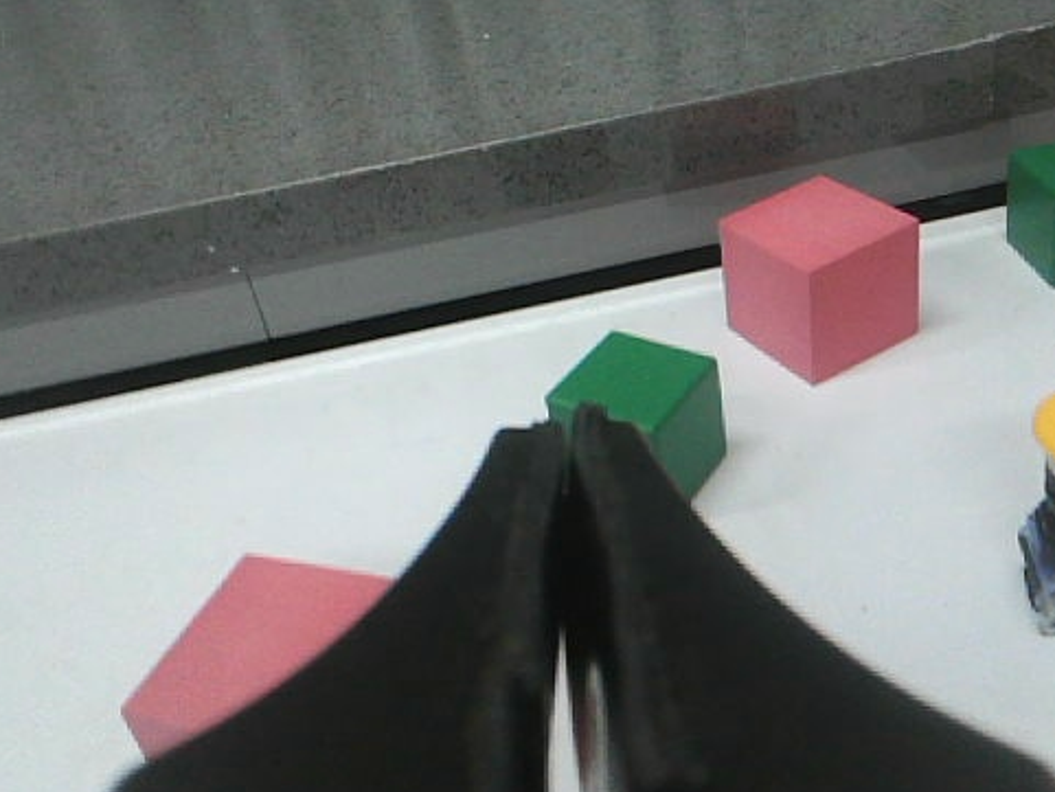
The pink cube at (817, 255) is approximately 0.091 m in width.
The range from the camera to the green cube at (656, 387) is 0.400 m.
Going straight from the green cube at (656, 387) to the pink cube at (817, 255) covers 0.095 m.
